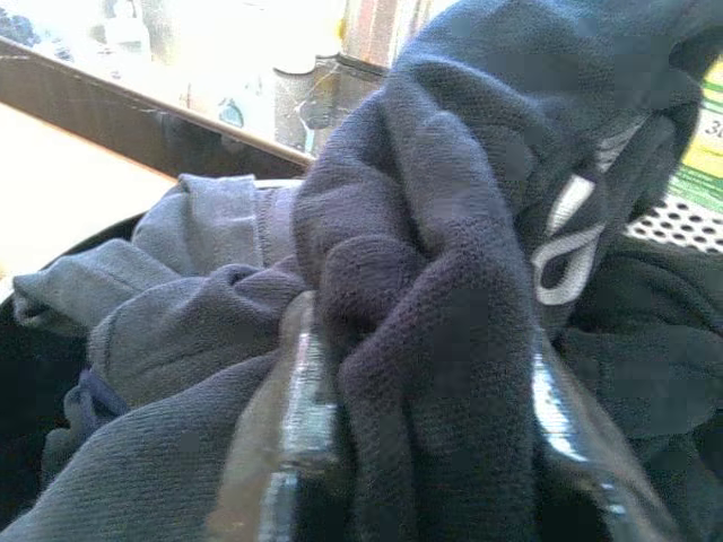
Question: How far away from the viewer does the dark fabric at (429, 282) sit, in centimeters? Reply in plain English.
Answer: Seen from the camera, the dark fabric at (429, 282) lies at a depth of 6.1 cm.

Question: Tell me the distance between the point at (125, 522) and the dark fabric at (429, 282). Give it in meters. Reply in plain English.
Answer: Measured point to point, the point at (125, 522) and the dark fabric at (429, 282) are 0.067 m apart.

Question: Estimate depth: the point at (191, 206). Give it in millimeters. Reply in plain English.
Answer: The camera is separated from the point at (191, 206) by 208 mm.

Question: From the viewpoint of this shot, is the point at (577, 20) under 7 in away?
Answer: yes

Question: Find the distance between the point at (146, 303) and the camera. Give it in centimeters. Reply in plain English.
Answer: The depth of the point at (146, 303) is 12.9 cm.

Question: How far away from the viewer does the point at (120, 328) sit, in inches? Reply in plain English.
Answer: Looking through the camera, the point at (120, 328) is about 5.1 in away.

